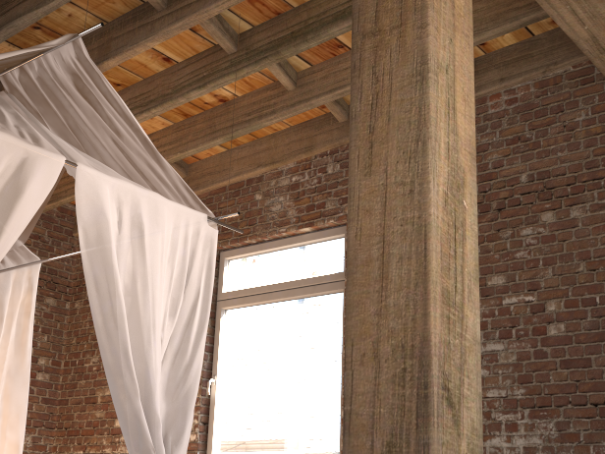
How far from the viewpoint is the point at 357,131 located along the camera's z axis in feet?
8.72

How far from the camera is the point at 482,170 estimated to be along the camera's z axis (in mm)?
5434

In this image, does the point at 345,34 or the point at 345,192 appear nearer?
the point at 345,34

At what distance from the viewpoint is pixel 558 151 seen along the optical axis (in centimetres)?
515

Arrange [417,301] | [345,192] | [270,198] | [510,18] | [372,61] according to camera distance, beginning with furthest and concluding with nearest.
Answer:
1. [270,198]
2. [345,192]
3. [510,18]
4. [372,61]
5. [417,301]

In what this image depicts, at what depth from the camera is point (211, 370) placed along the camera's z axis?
21.5 feet

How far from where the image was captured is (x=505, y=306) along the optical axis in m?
5.09

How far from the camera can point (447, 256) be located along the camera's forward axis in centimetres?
244

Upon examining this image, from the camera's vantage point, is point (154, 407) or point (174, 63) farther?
point (174, 63)

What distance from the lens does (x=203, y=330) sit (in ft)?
13.0

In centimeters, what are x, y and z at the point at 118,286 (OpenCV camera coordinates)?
(-78, 25, 363)

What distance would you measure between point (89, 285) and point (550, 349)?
2620 mm

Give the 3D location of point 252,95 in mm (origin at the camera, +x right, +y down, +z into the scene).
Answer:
(-346, -903, 5988)

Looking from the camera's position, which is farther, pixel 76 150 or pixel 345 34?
pixel 345 34

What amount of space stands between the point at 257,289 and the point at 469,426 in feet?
13.6

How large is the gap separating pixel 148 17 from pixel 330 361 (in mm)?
2541

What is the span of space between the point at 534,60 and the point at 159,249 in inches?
109

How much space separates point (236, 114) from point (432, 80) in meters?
3.61

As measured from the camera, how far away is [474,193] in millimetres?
2652

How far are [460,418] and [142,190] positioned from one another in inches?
79.5

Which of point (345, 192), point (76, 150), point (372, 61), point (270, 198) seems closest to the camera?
point (372, 61)

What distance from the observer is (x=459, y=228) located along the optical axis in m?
2.53

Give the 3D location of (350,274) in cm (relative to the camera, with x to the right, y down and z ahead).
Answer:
(14, 14, 253)
